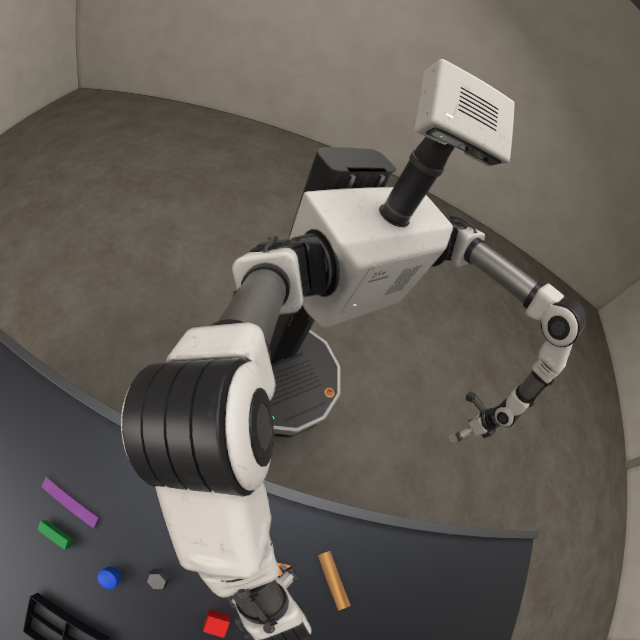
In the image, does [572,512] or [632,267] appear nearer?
[572,512]

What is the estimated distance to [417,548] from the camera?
2.261 feet

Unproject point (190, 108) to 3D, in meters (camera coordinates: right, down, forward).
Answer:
(-1.583, -2.586, 2.974)

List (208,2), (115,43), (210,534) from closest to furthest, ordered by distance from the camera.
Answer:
1. (210,534)
2. (208,2)
3. (115,43)

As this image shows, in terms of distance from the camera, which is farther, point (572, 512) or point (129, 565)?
point (572, 512)

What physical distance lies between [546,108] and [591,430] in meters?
3.34

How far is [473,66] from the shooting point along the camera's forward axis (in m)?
2.01

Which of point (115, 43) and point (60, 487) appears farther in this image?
point (115, 43)

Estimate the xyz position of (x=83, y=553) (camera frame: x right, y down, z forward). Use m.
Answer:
(-0.571, 0.564, 0.444)

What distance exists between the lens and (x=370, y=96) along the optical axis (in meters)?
2.61

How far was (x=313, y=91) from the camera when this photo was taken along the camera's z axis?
2704 millimetres

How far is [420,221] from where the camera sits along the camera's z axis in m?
0.62

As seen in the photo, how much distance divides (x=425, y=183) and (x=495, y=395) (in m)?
2.13

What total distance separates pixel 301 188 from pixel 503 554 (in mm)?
2848

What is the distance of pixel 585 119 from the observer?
73.92 inches

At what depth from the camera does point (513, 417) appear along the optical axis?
0.69m

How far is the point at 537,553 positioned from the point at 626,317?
3683mm

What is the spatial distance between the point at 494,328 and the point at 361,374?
1.44 m

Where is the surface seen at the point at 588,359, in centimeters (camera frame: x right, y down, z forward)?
(330.7, 48.7, 282.0)

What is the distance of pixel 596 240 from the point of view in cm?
284.0

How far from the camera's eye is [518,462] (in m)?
1.83

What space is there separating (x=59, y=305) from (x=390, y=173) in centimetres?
196.0

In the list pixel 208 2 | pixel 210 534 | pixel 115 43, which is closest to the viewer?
pixel 210 534
